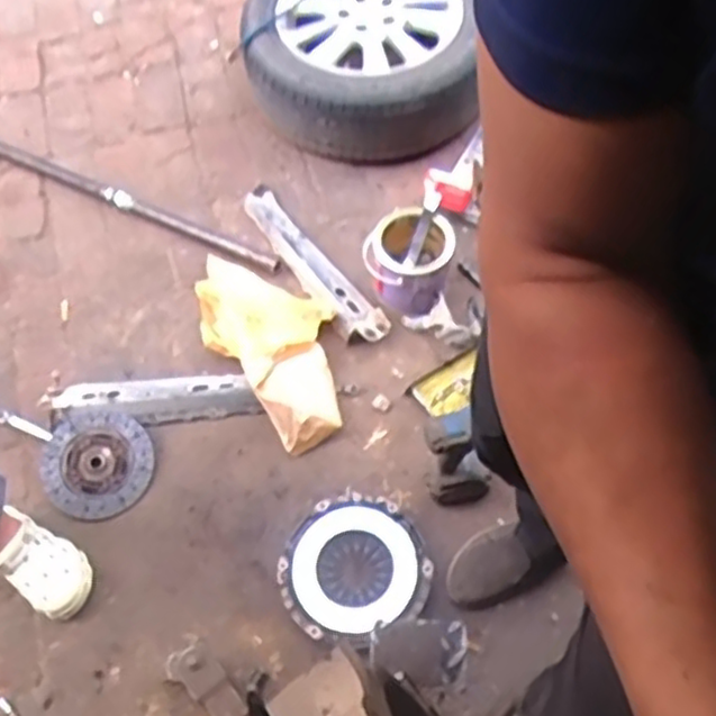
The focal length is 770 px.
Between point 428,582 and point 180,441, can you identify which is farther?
point 180,441

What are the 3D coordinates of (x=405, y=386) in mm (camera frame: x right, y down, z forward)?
(92, 55, 1507)

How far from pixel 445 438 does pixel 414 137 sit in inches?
34.90

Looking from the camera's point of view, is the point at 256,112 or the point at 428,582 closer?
the point at 428,582

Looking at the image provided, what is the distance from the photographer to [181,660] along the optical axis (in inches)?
46.14

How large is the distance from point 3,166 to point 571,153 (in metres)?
1.828

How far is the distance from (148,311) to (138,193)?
14.87 inches

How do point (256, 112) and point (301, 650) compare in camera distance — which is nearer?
point (301, 650)

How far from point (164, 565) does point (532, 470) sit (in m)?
1.103

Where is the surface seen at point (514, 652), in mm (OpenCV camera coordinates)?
(258, 486, 1274)

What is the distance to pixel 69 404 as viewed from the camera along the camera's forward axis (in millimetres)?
1465

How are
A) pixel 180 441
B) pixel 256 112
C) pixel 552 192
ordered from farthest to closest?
pixel 256 112 → pixel 180 441 → pixel 552 192

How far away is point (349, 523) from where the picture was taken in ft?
4.387

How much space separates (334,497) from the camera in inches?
53.71

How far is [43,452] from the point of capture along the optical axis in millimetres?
1410

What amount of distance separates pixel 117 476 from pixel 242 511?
0.786ft

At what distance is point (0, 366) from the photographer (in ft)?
4.959

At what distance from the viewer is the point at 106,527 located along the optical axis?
136.2 cm

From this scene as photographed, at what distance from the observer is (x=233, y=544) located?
136.2 cm

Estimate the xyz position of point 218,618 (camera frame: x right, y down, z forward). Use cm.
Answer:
(-23.5, 44.0, 129.8)

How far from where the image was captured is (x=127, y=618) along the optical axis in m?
1.295

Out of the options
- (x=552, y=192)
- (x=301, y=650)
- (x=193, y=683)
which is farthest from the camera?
(x=301, y=650)

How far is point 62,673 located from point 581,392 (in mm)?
1176
